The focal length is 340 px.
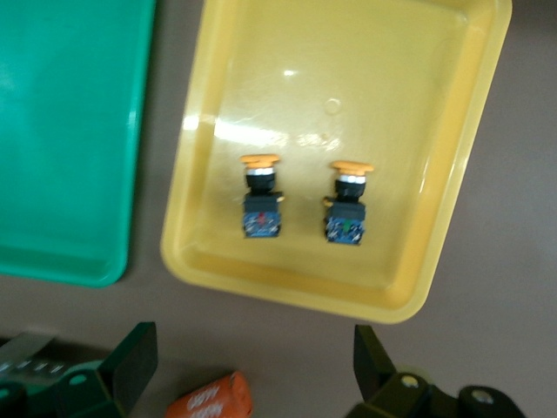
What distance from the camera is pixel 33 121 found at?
33.0cm

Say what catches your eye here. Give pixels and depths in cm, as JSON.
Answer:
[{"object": "tray", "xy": [452, 174], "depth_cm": 31.9}]

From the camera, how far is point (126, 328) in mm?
360

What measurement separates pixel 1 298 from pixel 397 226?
0.423 meters

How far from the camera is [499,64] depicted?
0.329 m

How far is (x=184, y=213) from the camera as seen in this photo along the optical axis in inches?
12.85

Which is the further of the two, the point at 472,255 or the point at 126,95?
the point at 472,255

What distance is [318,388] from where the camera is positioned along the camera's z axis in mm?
374

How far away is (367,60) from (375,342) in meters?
0.281

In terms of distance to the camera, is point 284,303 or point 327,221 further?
point 284,303

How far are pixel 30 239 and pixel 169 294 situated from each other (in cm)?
15.4

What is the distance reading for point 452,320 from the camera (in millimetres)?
365

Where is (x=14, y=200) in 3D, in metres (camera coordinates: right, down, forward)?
(-0.272, -0.010, 0.340)

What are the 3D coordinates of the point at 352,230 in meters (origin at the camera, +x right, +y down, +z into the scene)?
(0.069, 0.019, 0.324)

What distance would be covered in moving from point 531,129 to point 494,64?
0.087 meters

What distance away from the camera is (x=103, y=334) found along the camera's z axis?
36.0 cm

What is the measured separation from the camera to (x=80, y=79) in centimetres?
32.4

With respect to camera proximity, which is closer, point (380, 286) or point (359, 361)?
point (359, 361)
